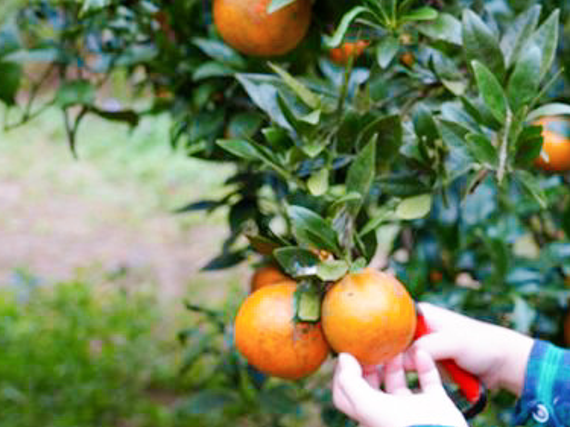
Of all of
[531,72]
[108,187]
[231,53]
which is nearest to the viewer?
[531,72]

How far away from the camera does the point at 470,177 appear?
1.29 meters

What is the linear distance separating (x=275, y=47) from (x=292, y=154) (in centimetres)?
21

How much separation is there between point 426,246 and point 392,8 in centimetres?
57

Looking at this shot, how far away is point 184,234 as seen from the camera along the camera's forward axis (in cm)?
620

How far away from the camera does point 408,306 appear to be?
105 cm

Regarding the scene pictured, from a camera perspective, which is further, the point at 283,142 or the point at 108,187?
the point at 108,187

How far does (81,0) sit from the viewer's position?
144 cm

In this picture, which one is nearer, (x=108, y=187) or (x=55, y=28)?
(x=55, y=28)

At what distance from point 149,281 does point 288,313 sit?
4.33 m

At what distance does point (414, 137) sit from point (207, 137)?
310 mm

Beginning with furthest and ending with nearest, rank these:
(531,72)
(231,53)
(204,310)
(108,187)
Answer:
1. (108,187)
2. (204,310)
3. (231,53)
4. (531,72)

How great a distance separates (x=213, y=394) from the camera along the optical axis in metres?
1.81

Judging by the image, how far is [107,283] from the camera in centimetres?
537

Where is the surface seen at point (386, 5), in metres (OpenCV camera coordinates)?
(0.09, -0.19, 1.16)

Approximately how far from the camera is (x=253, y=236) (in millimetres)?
1090

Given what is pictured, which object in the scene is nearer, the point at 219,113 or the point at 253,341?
the point at 253,341

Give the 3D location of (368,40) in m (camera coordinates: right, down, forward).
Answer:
(0.08, -0.16, 1.19)

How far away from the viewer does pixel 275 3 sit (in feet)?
3.74

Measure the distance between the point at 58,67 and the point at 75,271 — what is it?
397 cm

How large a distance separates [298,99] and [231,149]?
0.30 ft

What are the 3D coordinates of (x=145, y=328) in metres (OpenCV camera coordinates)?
(-0.52, 0.43, 4.64)

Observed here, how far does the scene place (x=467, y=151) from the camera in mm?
1087
